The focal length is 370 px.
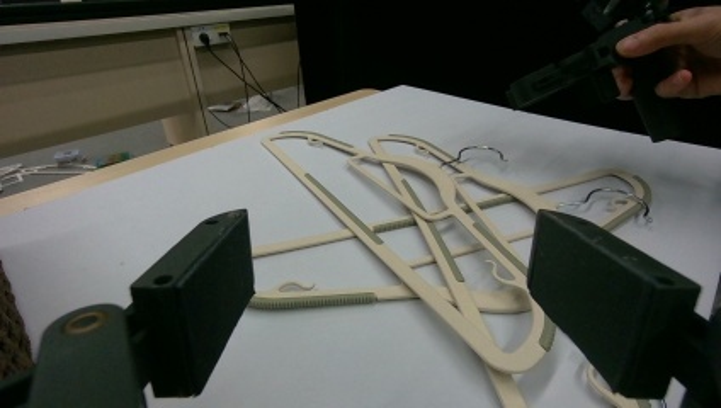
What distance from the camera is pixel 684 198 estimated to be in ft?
1.147

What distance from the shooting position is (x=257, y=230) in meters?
0.330

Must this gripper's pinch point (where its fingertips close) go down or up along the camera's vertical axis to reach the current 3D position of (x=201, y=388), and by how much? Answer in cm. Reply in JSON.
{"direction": "down", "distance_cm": 2.8}

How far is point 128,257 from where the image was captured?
301mm

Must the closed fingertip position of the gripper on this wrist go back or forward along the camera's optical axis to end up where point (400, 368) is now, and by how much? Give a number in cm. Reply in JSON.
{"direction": "forward", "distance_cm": 9.9}

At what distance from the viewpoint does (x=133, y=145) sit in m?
2.002

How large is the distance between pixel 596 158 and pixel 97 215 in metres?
0.537

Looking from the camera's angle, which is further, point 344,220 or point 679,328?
point 344,220

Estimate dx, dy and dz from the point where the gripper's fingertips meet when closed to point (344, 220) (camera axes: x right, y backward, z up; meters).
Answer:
(-0.024, -0.224, -0.007)

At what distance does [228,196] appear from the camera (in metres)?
0.382

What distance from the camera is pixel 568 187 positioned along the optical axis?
37.4 centimetres

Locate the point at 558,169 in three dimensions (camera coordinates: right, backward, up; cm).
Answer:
(22.1, -41.0, 3.9)

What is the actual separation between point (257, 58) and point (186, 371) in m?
1.824

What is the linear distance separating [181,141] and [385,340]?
1950 millimetres

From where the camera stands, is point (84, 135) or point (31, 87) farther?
point (84, 135)

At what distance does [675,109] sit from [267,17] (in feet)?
5.396

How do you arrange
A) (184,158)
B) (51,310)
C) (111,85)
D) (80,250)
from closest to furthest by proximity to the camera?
(51,310)
(80,250)
(184,158)
(111,85)

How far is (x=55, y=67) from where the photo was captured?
125.4 centimetres

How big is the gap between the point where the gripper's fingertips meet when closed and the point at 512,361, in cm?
14.8

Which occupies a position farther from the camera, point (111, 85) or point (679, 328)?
point (111, 85)

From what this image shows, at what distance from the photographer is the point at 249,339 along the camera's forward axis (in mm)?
231

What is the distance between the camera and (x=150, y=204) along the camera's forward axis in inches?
14.54

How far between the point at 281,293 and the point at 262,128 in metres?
0.397

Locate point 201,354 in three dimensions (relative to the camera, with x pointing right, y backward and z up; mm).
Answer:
(-31, -71, -29)

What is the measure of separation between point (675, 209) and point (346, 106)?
1.474 feet

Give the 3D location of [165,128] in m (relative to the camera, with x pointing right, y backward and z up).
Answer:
(-1.045, -1.971, 0.407)

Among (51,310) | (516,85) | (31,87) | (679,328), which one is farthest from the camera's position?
(31,87)
